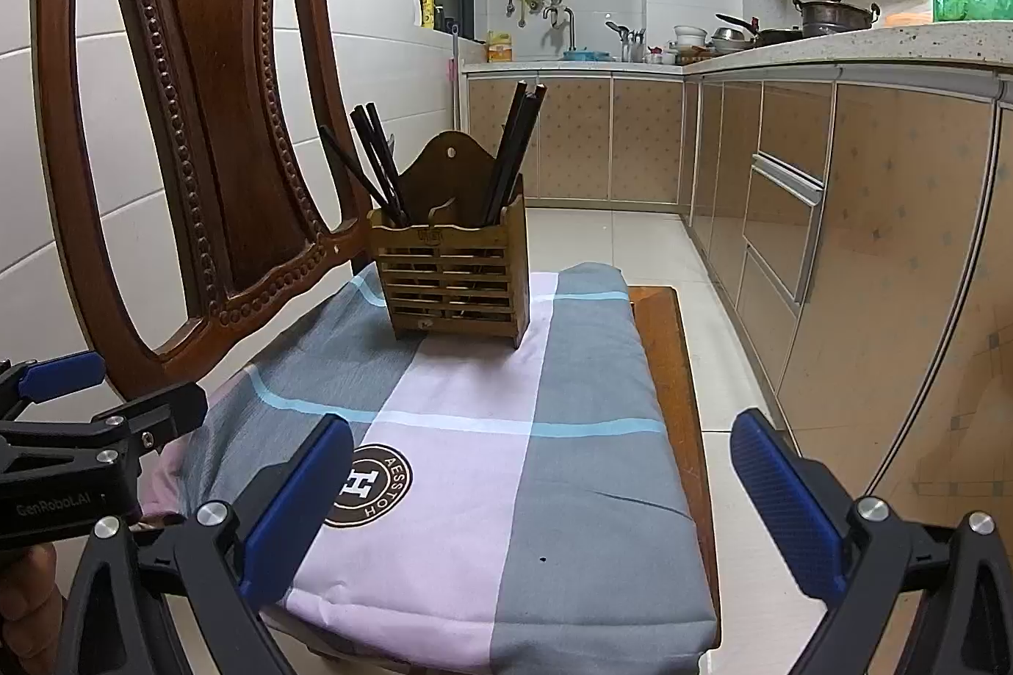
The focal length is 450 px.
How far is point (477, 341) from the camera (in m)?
0.454
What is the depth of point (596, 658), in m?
0.167
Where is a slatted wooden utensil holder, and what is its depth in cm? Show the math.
Location: (451, 276)
Edge pixels: (445, 132), (452, 332)
Size in the image = sqrt((452 - 445)^2 + (332 - 132)^2) = 200 px
Actual size ≈ 20.1 cm
Distance from the camera = focal length * actual size / size in the image = 450 * 20.1 / 200 = 45.2 cm
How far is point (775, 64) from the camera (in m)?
0.873
